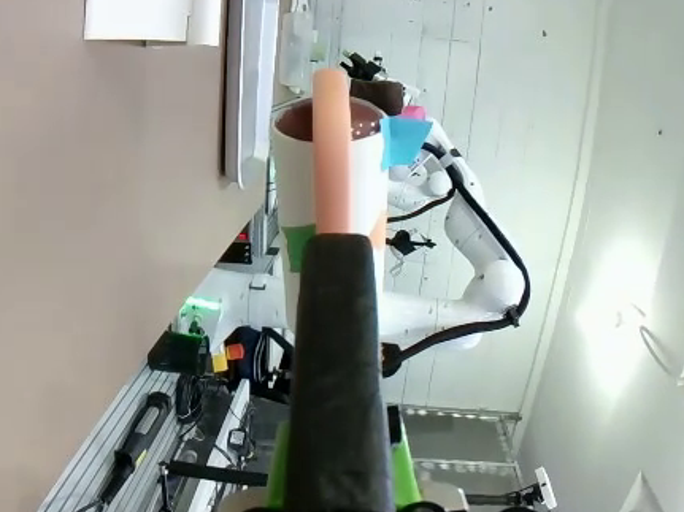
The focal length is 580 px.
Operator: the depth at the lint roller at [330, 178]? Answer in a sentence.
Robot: From the lens, the lint roller at [330, 178] is about 17.5 cm away.
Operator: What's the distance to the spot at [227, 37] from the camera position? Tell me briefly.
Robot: The spot at [227, 37] sits 79.1 cm from the camera.
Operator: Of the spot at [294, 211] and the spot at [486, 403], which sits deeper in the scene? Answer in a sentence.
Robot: Ranking the spot at [294, 211] and the spot at [486, 403] by depth, the farther comes out as the spot at [486, 403].
